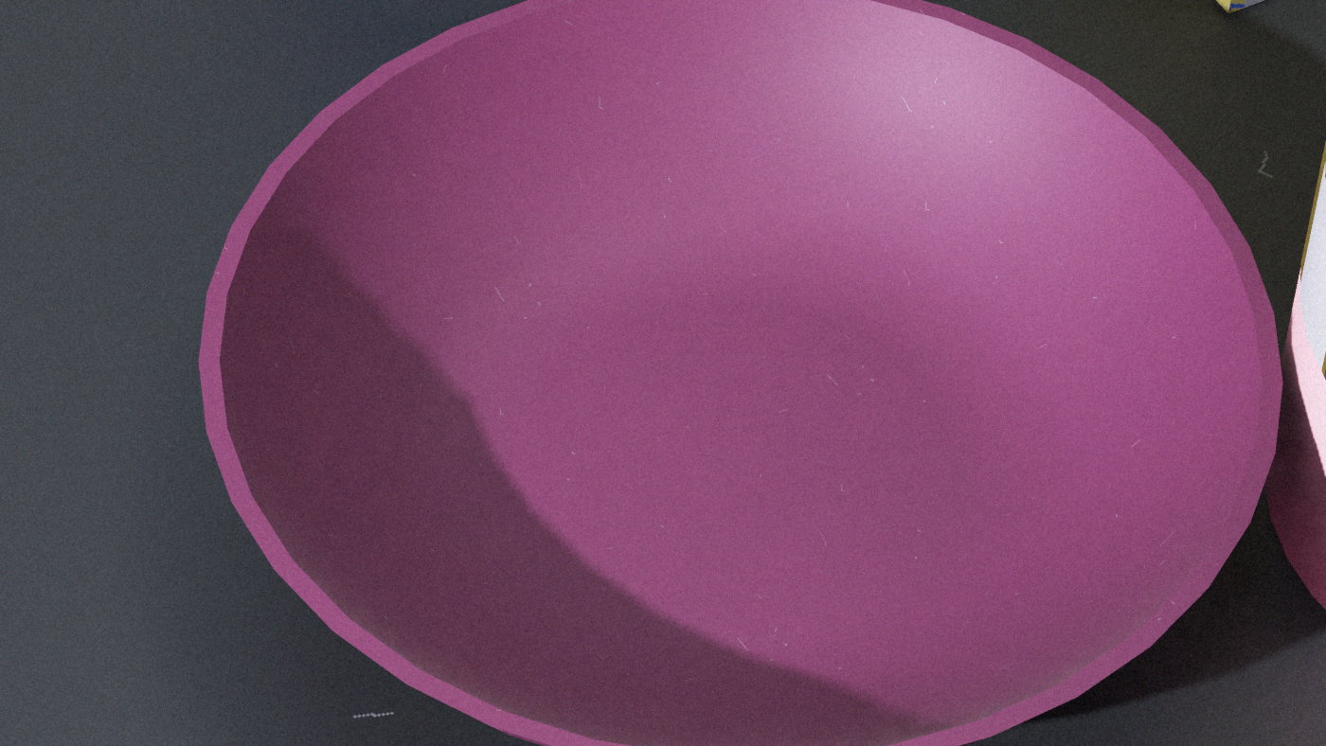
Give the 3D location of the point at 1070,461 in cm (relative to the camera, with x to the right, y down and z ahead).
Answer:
(6.1, 1.3, 57.6)

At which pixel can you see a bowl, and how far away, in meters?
[741,373], 0.592 meters

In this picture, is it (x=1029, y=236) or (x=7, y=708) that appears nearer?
(x=7, y=708)

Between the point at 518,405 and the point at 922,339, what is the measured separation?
6.4 centimetres

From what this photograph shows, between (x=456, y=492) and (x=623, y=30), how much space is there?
0.083 meters

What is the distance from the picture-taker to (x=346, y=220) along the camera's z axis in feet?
1.924

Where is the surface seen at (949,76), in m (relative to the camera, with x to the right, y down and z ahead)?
(0.045, -0.047, 0.605)

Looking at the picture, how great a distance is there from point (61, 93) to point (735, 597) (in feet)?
0.506

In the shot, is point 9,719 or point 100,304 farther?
point 100,304

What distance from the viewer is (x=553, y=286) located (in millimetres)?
601

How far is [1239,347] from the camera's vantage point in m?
0.562

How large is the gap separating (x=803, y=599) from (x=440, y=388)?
0.067 metres

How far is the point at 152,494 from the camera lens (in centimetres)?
57.9

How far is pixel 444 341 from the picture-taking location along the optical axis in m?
0.590

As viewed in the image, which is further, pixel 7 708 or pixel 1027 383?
pixel 1027 383

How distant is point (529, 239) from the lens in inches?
23.73

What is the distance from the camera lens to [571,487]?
22.67 inches

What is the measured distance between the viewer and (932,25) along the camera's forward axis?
60.4 centimetres
